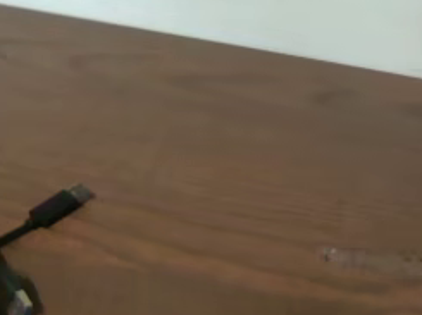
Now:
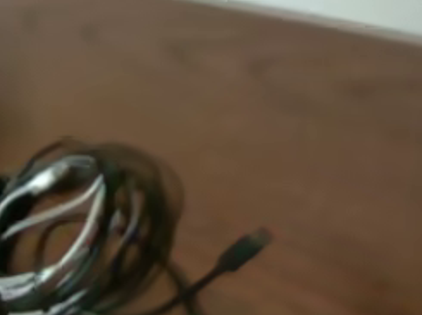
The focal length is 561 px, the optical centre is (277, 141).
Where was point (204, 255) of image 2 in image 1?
[13, 213]
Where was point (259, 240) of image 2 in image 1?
[77, 195]
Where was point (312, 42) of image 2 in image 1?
[138, 47]
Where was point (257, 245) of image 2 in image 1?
[76, 200]
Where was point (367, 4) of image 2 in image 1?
[192, 15]
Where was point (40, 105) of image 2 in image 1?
out of view
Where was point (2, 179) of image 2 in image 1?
out of view
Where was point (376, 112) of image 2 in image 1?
[204, 98]
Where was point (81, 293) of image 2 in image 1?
out of view
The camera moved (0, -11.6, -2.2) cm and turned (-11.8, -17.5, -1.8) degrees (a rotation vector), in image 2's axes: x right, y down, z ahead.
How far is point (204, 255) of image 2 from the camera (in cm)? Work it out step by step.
Same point in image 1: (13, 213)
Lens distortion: small
Without the rotation = (13, 213) rotated by (11.8, 17.5, 1.8) degrees = (202, 90)
Disparity in y = 90 - 255 = -165 px
Pixels from centre = 90 - 141 = -51 px
Depth = (focal length * move down - pixels from centre * move ahead) / disparity = (561 * (-11.6) - (-51) * (-2.2)) / (-165) = (-6507.6 - 112.2) / (-165) = -6619.8 / (-165) = 40.1 cm
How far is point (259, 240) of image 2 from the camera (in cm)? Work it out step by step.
Same point in image 1: (77, 195)
Lens distortion: small
Without the rotation = (77, 195) rotated by (11.8, 17.5, 1.8) degrees = (257, 75)
Disparity in y = 75 - 240 = -165 px
Pixels from centre = 75 - 141 = -66 px
Depth = (focal length * move down - pixels from centre * move ahead) / disparity = (561 * (-11.6) - (-66) * (-2.2)) / (-165) = (-6507.6 - 145.2) / (-165) = -6652.8 / (-165) = 40.3 cm
